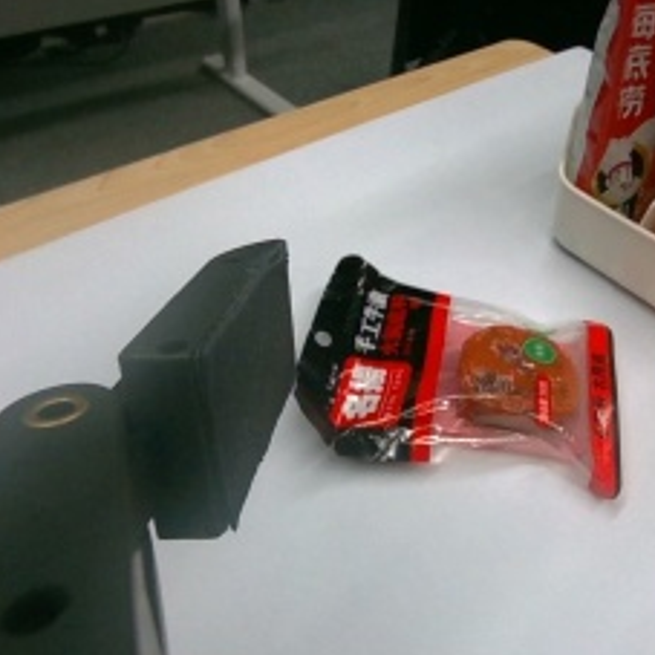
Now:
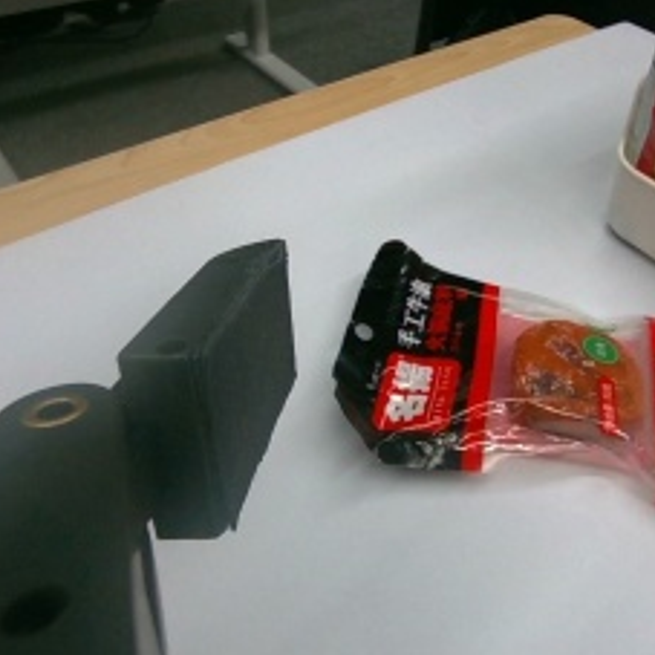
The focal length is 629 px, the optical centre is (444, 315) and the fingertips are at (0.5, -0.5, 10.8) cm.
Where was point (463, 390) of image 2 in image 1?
[412, 389]
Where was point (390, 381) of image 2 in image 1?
[347, 382]
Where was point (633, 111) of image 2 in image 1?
[570, 134]
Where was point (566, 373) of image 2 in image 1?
[507, 372]
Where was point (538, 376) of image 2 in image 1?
[481, 375]
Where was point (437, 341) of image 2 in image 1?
[390, 346]
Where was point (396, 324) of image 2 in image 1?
[354, 331]
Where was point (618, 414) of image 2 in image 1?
[553, 408]
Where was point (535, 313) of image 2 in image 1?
[481, 319]
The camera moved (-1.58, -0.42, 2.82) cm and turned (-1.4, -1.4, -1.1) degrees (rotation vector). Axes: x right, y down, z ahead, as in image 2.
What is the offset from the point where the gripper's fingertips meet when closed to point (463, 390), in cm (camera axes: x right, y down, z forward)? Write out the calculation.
Same point in image 1: (412, 389)
Lens distortion: small
Without the rotation = (412, 389) rotated by (1.4, 1.4, 1.1) degrees = (426, 373)
Shift in x = 426 - 463 = -37 px
Pixels from centre = 426 - 444 = -18 px
Depth = (focal length * move right - pixels from centre * move ahead) / shift = (629 * (-1.58) - (-18) * 2.82) / (-37) = (-993.82 - (-50.76)) / (-37) = -943.06 / (-37) = 25.5 cm
Right of the camera = (x - centre x) * depth / focal length = (463 - 444) * 25.5 / 629 = 0.8 cm
Down from the camera = (y - centre y) * depth / focal length = (390 - 315) * 25.5 / 629 = 3.0 cm
Offset = (right, down, depth) - fingertips = (0.8, 3.0, 25.5) - (0.5, -0.5, 10.8) = (0.3, 3.5, 14.7) cm
Between the fingers? no
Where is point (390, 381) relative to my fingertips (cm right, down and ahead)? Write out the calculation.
Same point in image 1: (347, 382)
Lens distortion: small
Without the rotation = (347, 382) rotated by (1.4, 1.4, 1.1) degrees = (362, 365)
Shift in x = 362 - 390 = -28 px
Pixels from centre = 362 - 444 = -82 px
Depth = (focal length * move right - pixels from centre * move ahead) / shift = (629 * (-1.58) - (-82) * 2.82) / (-28) = (-993.82 - (-231.24)) / (-28) = -762.58 / (-28) = 27.2 cm
Right of the camera = (x - centre x) * depth / focal length = (390 - 444) * 27.2 / 629 = -2.3 cm
Down from the camera = (y - centre y) * depth / focal length = (381 - 315) * 27.2 / 629 = 2.9 cm
Offset = (right, down, depth) - fingertips = (-2.3, 2.9, 27.2) - (0.5, -0.5, 10.8) = (-2.8, 3.4, 16.4) cm
Between the fingers? no
